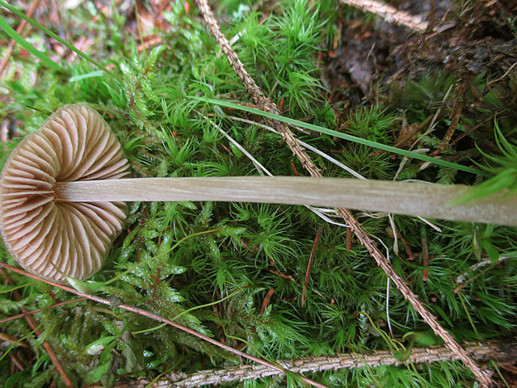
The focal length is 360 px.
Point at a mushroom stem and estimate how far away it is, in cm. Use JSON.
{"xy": [303, 196], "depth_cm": 5.7}
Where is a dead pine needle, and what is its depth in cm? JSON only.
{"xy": [310, 264], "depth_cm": 7.0}
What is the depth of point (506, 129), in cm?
6.2
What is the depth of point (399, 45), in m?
0.070
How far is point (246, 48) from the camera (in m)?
0.075
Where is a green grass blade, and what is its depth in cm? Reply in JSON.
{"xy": [342, 135], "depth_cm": 6.2}
